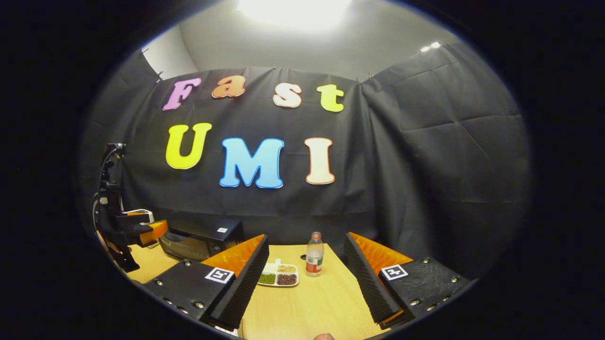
> how about the surface at (424, 130), is it farther than 30 centimetres from the camera
Return a boolean.
true
> Estimate the camera's range to the surface at (258, 78). Roughly is fine. Reply in plain English.
In this image, the depth of the surface at (258, 78) is roughly 82 centimetres.
> Depth check: is the surface at (223, 239) in front of the surface at (246, 87) from the camera's point of view? Return a boolean.
true
> What is the true 3D distance from the surface at (246, 87) to the surface at (258, 78)? Roughly is fine. Reply in plain English.
The actual distance between the surface at (246, 87) and the surface at (258, 78) is close to 12 centimetres.
> In terms of distance to the camera, which is greater: the surface at (344, 215) or the surface at (179, 223)? Reply in plain English.
Checking the surface at (344, 215) against the surface at (179, 223), the farther from the camera turns out to be the surface at (344, 215).
> What's the depth to the surface at (298, 136)? Roughly is fine. Reply in plain English.
Relative to the camera, the surface at (298, 136) sits at a depth of 83 centimetres.
